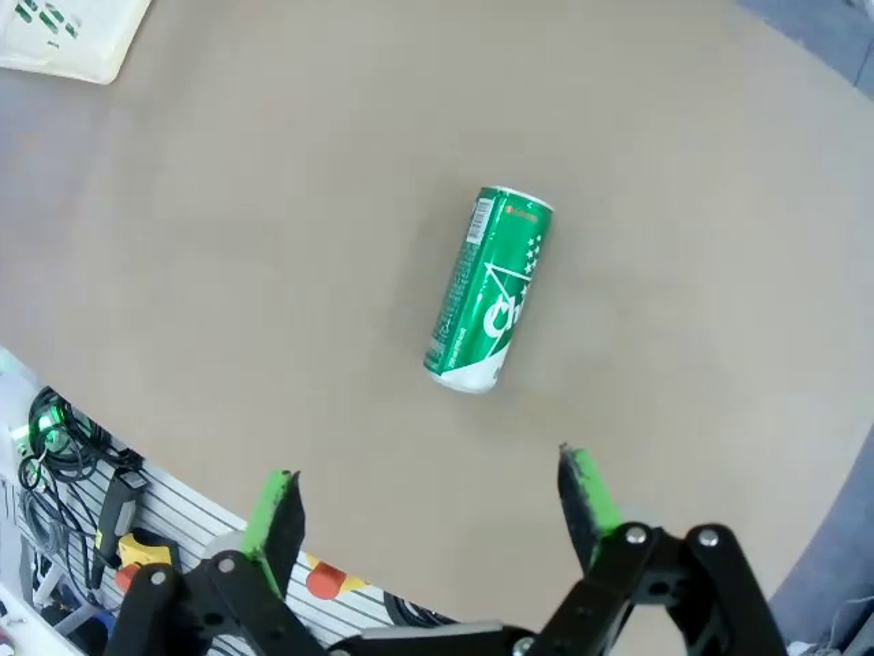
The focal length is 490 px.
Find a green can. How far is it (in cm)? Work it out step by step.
Location: (489, 289)
Opposite edges: (456, 390), (519, 192)
Span in pixels = √((519 − 456)² + (390 − 192)²) = 208 px
True span ≈ 13.3 cm
Depth = focal length × true span ÷ span in pixels = 490 × 13.3 ÷ 208 = 31.3 cm
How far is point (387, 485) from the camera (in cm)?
38.2
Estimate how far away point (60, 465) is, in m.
0.552
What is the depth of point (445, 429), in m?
0.368
